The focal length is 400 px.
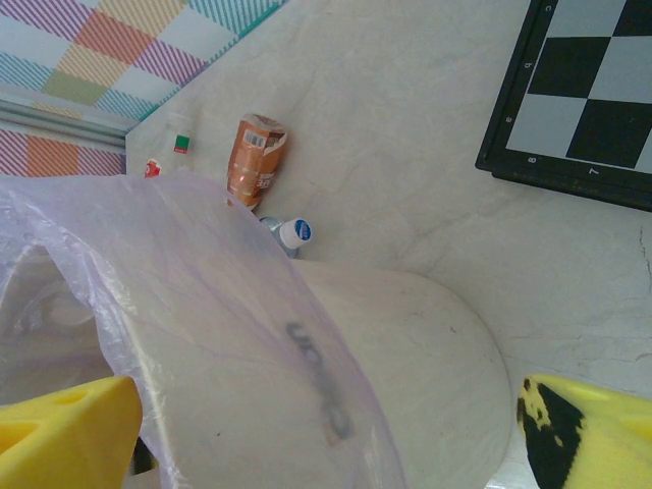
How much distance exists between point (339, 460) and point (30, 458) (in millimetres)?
98

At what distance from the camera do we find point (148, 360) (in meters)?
0.108

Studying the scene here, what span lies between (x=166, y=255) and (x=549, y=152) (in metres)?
0.265

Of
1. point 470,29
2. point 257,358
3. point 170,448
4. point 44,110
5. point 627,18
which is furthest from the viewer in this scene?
point 44,110

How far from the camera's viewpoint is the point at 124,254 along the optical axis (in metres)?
0.126

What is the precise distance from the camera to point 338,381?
15.0 centimetres

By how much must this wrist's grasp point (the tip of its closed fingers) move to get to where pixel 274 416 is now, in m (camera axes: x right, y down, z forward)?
(-0.016, 0.017, 0.029)

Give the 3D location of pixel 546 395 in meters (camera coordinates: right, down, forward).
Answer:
(0.046, 0.031, 0.082)

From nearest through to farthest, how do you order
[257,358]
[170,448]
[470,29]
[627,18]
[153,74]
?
[170,448]
[257,358]
[627,18]
[470,29]
[153,74]

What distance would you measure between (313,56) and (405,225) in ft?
0.827

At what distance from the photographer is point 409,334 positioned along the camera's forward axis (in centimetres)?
22.5

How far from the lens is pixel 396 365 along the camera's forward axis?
0.199 metres

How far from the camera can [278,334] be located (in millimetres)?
143

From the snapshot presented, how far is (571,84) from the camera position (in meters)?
0.271

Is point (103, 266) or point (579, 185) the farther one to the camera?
point (579, 185)

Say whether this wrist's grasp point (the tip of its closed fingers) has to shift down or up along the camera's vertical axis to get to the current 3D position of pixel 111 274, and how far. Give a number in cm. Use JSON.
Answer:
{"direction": "up", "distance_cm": 2.7}

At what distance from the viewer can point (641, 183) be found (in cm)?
24.4

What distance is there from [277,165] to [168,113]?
34.4cm

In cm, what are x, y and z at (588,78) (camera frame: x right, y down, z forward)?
(17.8, -11.1, 26.5)

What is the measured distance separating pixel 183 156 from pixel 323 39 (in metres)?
0.327

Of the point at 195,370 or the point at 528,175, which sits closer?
the point at 195,370

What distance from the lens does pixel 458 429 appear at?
22.9 cm

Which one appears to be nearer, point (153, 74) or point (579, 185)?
point (579, 185)

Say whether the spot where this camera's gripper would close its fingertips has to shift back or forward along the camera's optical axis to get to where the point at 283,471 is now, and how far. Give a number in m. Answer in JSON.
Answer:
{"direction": "forward", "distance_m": 0.024}

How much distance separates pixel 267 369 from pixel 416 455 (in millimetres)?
104

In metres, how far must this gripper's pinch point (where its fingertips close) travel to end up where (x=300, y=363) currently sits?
0.050

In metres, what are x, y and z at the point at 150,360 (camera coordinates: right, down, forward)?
(-0.046, 0.031, 0.108)
